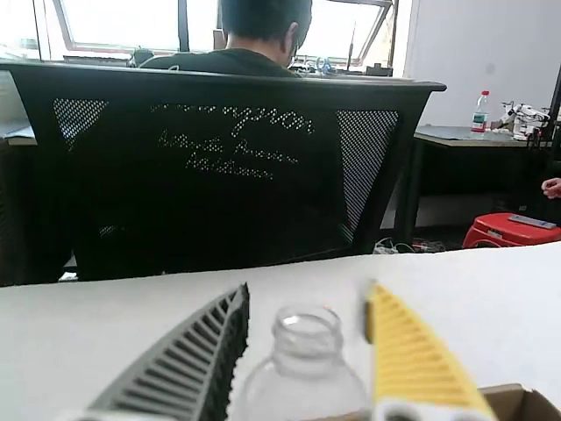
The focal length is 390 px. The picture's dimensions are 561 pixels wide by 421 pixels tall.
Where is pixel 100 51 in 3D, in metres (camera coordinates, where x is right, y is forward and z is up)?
(-0.934, 2.065, 0.840)

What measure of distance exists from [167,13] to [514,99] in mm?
2059

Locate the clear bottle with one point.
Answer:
[302, 373]

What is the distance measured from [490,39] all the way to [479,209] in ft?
3.237

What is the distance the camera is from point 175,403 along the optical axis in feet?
0.260

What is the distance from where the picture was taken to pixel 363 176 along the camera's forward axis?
1.997 ft

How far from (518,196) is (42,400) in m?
2.270

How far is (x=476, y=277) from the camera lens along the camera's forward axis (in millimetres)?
409

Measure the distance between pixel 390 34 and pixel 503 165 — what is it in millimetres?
998

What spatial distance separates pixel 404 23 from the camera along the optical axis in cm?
225.3

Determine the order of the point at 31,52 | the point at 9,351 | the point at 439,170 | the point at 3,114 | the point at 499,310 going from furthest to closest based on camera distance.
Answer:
the point at 439,170
the point at 31,52
the point at 3,114
the point at 499,310
the point at 9,351

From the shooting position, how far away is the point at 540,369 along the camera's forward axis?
28.5cm

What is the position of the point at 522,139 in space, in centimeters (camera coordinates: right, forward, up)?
(112.6, 184.5, 34.0)

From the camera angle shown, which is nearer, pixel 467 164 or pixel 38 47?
pixel 38 47

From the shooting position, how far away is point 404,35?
2.268m

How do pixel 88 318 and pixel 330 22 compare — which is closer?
pixel 88 318

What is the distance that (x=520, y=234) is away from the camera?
1.428 m

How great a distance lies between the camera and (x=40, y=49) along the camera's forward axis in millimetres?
1893
